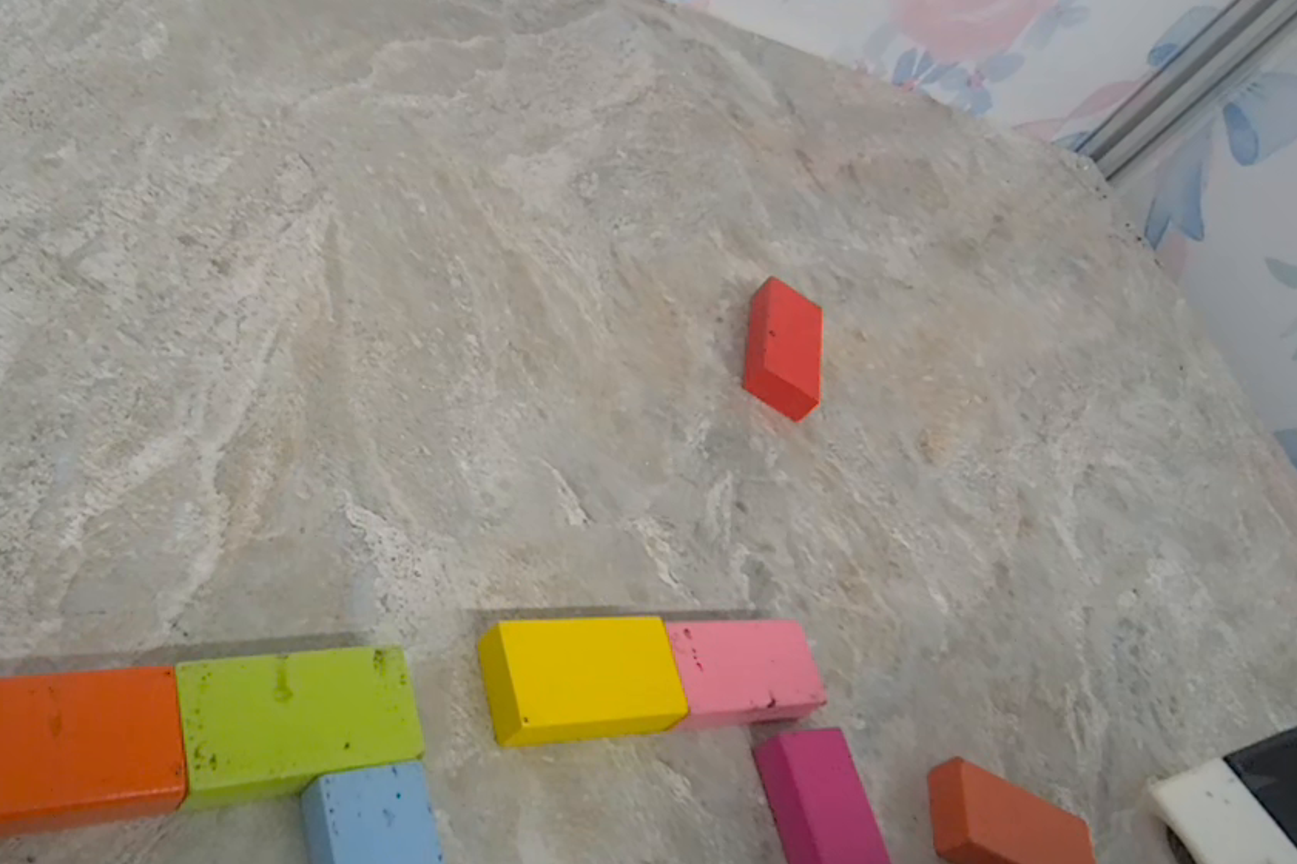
How far apart, point to point, are the orange block near [22, 753] and the green block near [279, 715]? Round it. Don't use digits. Answer: Six centimetres
How long is the green block near [279, 715], measured along its longest visible side? Round it. Don't use digits. Answer: Six centimetres
Could you check which is nearer to the camera, the yellow block near [577, 676] or the orange block near [22, 753]? Answer: The orange block
